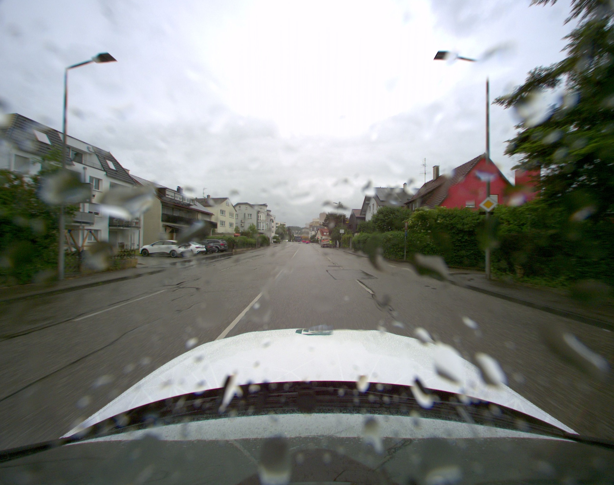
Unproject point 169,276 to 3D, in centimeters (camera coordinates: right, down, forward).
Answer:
(-633, 158, 1029)

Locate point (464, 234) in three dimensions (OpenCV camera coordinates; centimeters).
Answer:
(1123, -48, 1687)

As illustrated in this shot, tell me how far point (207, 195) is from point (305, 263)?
167 feet

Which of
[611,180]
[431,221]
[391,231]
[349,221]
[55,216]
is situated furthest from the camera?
[349,221]

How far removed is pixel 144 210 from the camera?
3261 centimetres

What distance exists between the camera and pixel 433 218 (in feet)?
58.7

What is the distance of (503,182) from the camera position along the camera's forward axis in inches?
856

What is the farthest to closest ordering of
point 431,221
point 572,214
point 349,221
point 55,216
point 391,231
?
point 349,221 → point 391,231 → point 431,221 → point 55,216 → point 572,214

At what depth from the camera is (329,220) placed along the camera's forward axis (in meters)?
74.6

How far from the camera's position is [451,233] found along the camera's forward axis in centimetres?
1711

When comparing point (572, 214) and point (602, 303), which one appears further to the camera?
point (572, 214)

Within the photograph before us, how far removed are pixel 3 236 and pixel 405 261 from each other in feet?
67.5

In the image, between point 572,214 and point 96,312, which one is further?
point 572,214

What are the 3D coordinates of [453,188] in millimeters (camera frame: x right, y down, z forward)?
(13232, -4846, 21376)

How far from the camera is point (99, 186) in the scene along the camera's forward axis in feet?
84.3

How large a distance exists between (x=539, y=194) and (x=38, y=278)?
16576 millimetres

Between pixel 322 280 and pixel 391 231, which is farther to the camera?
pixel 391 231

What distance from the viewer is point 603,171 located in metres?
5.40

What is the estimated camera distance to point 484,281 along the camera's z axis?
26.1 ft

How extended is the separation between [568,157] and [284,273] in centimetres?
963

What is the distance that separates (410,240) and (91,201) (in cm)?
1936

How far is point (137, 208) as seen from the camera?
3191cm

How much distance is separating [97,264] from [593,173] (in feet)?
57.5
